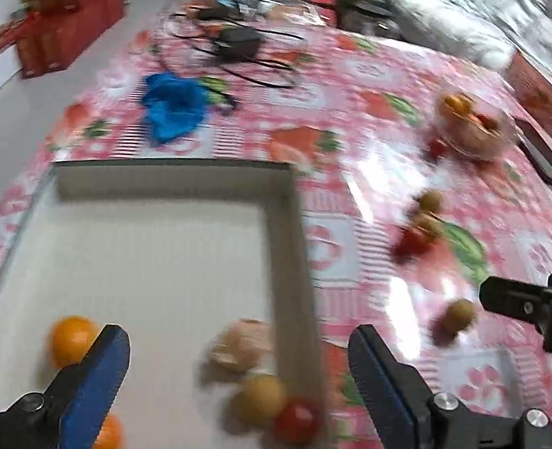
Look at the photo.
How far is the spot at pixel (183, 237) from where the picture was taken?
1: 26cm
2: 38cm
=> 1
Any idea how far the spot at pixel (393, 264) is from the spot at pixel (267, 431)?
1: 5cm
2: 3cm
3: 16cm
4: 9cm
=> 3
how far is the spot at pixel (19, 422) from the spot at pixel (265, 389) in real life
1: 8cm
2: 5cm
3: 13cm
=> 3
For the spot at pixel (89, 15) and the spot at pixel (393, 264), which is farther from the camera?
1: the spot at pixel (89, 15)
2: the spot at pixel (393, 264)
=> 1
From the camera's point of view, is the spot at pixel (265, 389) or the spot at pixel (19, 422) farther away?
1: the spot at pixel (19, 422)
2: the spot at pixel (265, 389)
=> 2
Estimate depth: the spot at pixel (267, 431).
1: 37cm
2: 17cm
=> 2
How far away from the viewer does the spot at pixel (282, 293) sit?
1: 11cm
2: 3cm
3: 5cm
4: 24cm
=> 4
